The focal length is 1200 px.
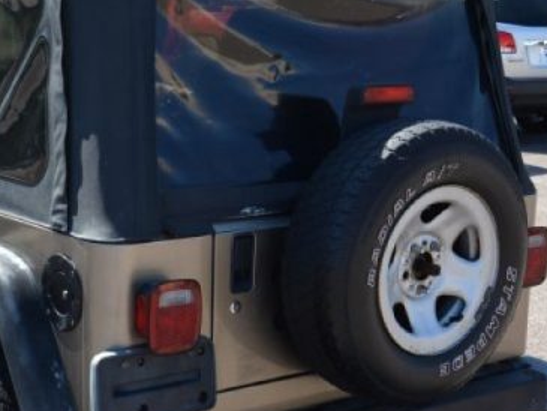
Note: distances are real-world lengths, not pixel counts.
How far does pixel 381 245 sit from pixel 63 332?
0.88 metres

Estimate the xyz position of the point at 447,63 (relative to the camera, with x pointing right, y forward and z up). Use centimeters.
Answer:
(56, 396, 46)

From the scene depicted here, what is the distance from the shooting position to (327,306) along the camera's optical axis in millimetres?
3190

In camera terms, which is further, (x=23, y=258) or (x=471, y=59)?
(x=471, y=59)

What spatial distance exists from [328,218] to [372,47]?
30.4 inches

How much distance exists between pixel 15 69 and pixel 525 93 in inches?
387

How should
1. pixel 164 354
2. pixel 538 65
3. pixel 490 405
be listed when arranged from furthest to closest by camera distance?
pixel 538 65 → pixel 490 405 → pixel 164 354

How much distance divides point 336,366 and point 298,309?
0.19 m

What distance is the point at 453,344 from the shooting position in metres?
3.52

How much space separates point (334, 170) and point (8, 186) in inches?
37.4

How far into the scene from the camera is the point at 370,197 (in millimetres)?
3205

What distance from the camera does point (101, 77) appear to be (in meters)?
3.19

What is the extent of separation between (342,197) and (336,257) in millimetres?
163

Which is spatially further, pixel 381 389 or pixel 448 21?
pixel 448 21

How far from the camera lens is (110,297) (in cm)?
308

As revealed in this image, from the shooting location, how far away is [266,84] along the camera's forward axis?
11.5ft

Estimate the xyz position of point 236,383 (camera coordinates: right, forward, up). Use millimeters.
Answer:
(-105, 3371, -499)

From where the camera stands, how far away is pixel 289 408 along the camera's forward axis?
354cm

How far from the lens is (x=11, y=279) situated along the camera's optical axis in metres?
3.23

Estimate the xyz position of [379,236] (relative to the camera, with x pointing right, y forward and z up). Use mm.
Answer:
(282, 3236, -82)

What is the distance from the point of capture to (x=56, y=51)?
326cm

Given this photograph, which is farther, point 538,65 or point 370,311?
point 538,65

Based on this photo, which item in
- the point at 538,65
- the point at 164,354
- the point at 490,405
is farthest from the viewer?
the point at 538,65
